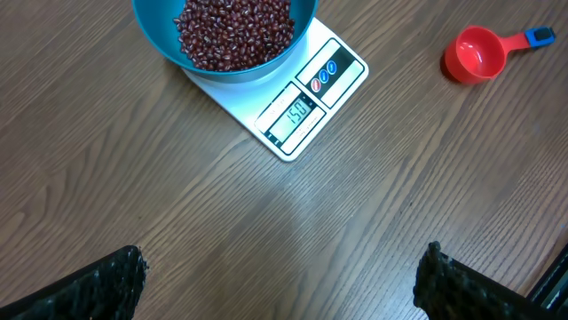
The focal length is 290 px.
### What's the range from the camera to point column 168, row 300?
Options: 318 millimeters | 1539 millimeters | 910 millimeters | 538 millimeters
318 millimeters

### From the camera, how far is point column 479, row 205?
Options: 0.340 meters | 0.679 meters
0.340 meters

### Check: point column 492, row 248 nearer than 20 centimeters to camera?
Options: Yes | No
No

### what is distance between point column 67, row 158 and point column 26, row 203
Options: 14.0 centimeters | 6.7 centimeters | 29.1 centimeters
6.7 centimeters

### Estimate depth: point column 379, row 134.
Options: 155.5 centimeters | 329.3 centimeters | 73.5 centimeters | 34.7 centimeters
34.7 centimeters

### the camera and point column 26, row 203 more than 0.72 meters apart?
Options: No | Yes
No

